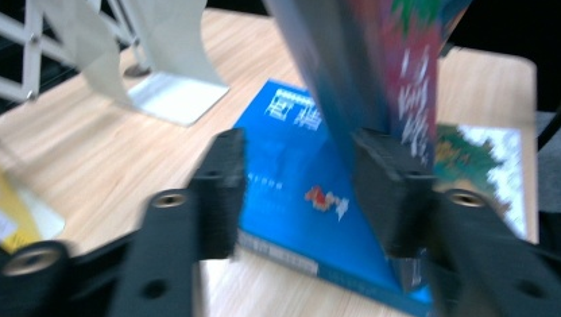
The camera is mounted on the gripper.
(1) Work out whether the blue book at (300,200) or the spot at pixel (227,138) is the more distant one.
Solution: the blue book at (300,200)
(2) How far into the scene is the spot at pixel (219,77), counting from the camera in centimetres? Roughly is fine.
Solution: 39cm
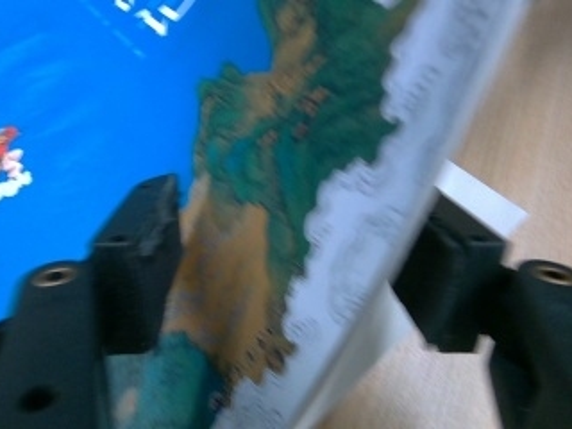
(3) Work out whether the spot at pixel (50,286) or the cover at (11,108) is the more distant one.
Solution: the cover at (11,108)
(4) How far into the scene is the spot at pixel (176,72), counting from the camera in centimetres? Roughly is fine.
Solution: 14cm
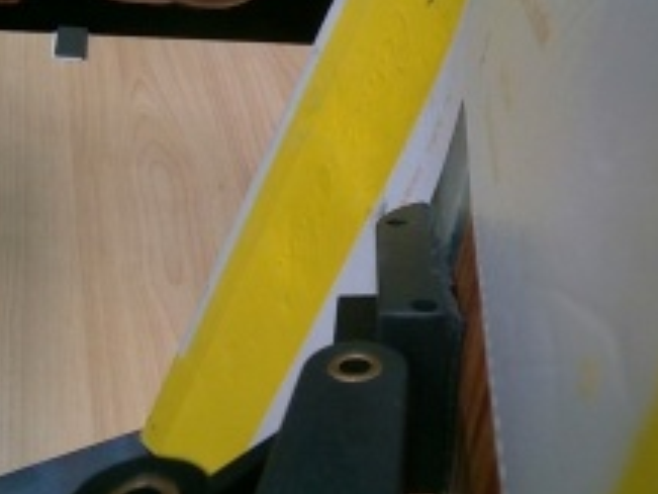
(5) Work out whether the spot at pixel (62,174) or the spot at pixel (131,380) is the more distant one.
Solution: the spot at pixel (62,174)
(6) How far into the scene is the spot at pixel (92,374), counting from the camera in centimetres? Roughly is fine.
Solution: 29cm
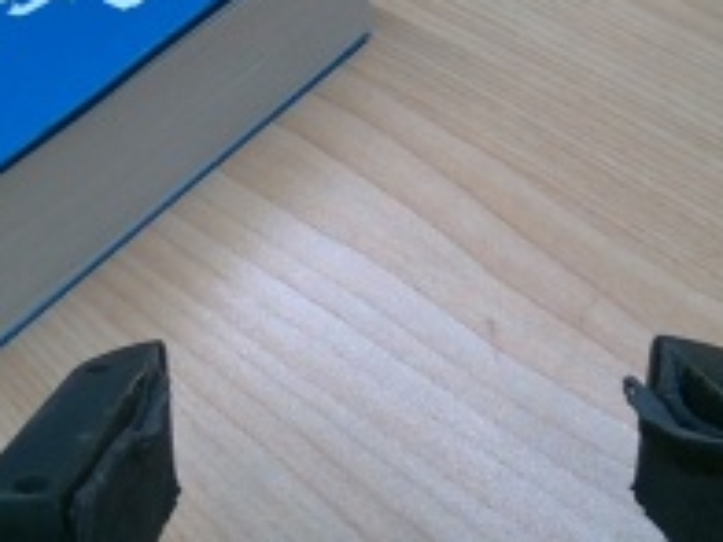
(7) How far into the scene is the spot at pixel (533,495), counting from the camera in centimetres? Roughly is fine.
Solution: 13cm
